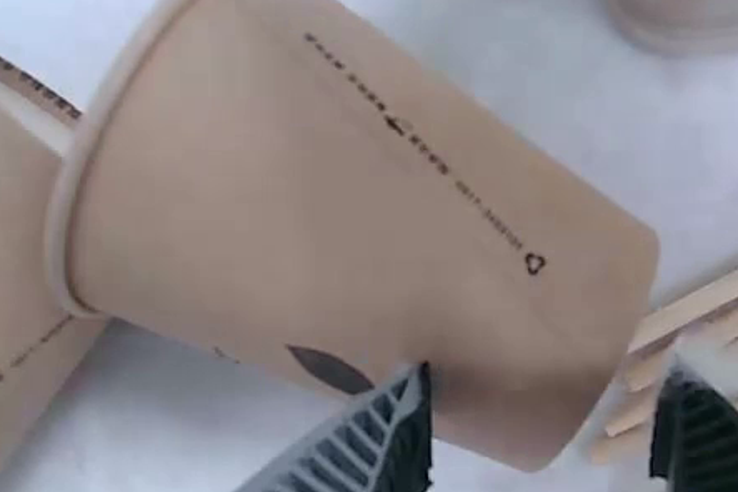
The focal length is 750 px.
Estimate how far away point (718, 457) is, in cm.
10.3
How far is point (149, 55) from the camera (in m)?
0.11
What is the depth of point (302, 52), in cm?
11.3
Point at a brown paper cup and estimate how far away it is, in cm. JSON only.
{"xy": [284, 197], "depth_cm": 11.3}
